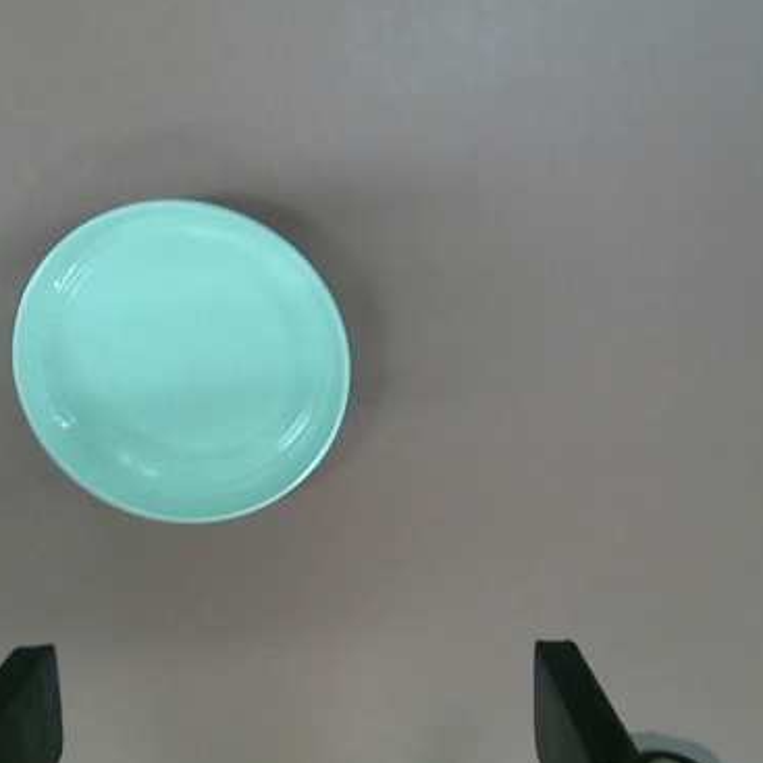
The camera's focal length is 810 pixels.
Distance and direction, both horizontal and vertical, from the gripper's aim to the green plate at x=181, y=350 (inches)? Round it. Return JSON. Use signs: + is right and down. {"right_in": -3, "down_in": -1}
